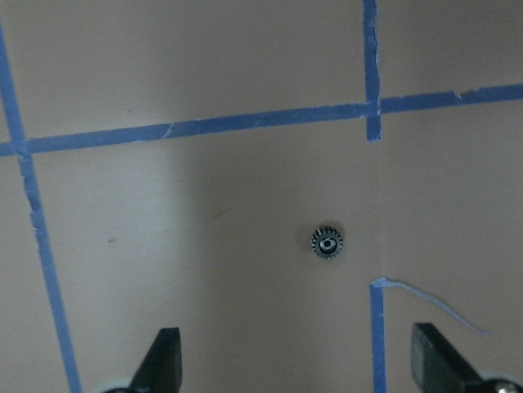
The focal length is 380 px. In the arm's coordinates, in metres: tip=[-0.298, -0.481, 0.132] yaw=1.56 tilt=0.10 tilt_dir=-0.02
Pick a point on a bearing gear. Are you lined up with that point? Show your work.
Bearing gear: at (325, 241)
Spot straight below the gripper: (281, 243)
Offset right in the picture ~ 0.032 m
Offset up in the picture ~ 0.002 m
Picture right, in the arm's axes = (cos(yaw), sin(yaw)) = (cos(1.56), sin(1.56)) = (0.011, 1.000)
Picture up, in the arm's axes = (-sin(yaw), cos(yaw)) = (-1.000, 0.011)
Move = offset right * picture right + offset up * picture up = 0.032 * (0.011, 1.000) + 0.002 * (-1.000, 0.011) = (-0.002, 0.032) m
Goal = tip + move = (-0.298, -0.481) + (-0.002, 0.032) = (-0.300, -0.449) m
Length of the move = sqrt((-0.002)**2 + 0.032**2) = 0.032 m
Lined up (within 0.02 m)? 0.032 >= 0.02, so no
